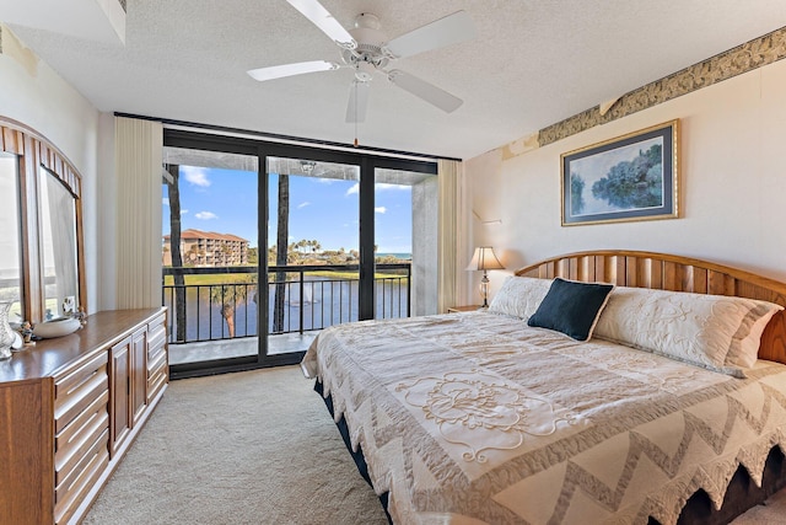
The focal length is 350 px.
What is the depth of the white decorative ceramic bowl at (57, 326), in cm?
196.1
